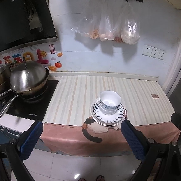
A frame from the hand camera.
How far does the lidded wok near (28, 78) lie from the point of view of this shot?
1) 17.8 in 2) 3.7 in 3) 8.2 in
1) 17.8 in

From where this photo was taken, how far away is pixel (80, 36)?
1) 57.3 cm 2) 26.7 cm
1) 57.3 cm

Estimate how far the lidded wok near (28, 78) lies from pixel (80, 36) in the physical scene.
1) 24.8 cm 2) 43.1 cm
2) 43.1 cm

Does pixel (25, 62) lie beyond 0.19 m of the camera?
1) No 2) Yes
2) Yes

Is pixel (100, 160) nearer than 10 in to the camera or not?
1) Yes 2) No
2) No

